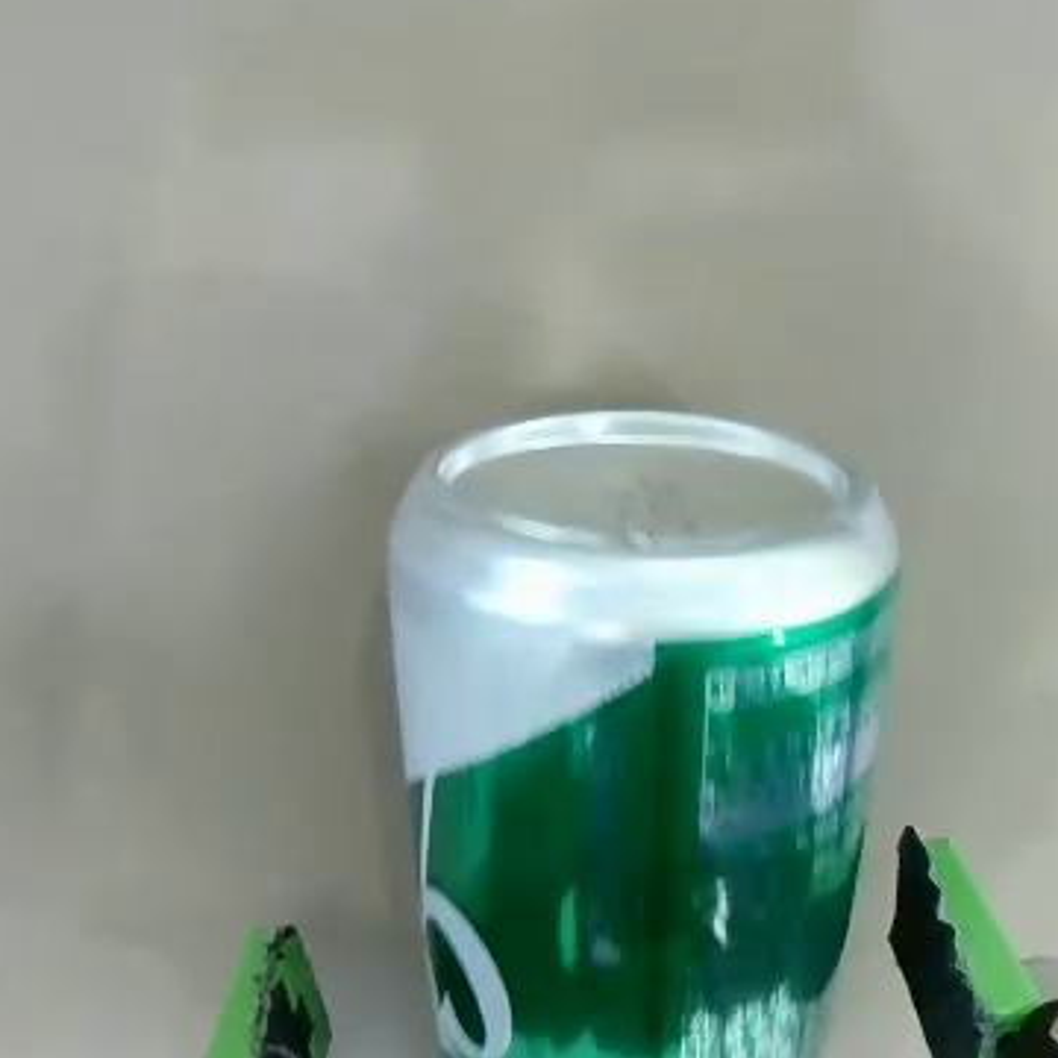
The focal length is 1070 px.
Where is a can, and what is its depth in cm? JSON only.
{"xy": [645, 603], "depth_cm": 8.5}
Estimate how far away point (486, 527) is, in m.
0.092
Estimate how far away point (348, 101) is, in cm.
11.2
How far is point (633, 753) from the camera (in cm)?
8.9
